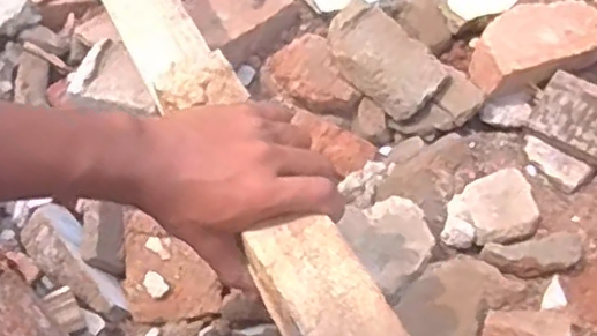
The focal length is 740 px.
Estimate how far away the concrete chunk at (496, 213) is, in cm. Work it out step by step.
Edge pixels: (446, 212), (540, 212)
Physical size ≈ 8.8 cm
Size in pixels = 540 - 446 = 94 px
Distance = focal length · physical size / size in pixels = 740 · 8.8 / 94 = 69.3 cm
